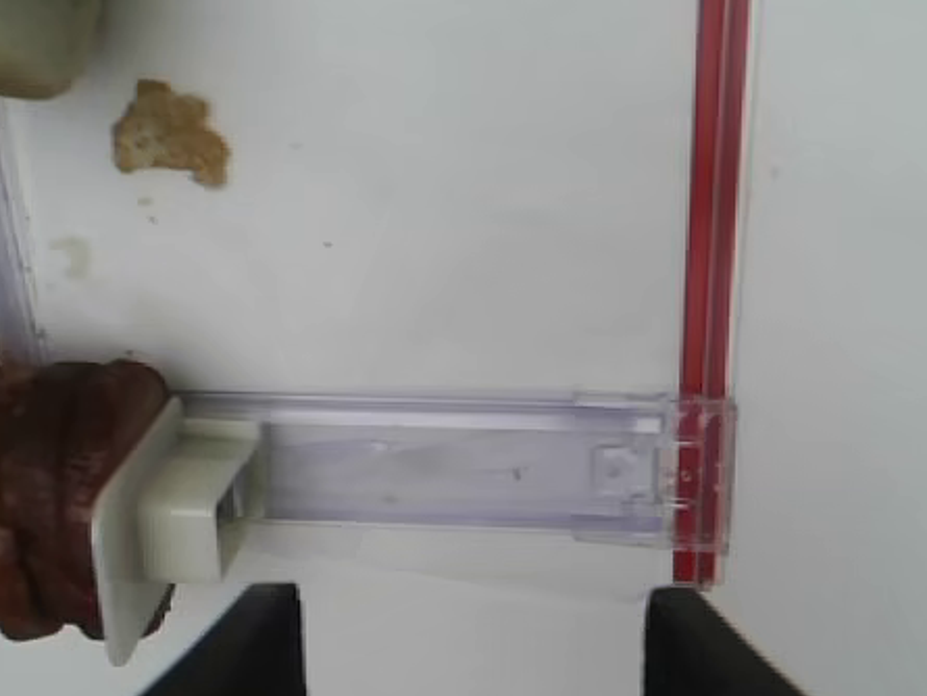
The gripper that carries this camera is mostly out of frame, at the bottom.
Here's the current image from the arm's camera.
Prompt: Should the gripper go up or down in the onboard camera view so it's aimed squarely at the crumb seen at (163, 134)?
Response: up

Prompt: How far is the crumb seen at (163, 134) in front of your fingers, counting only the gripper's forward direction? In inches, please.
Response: 5 inches

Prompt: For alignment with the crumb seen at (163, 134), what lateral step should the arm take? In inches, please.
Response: left 3 inches

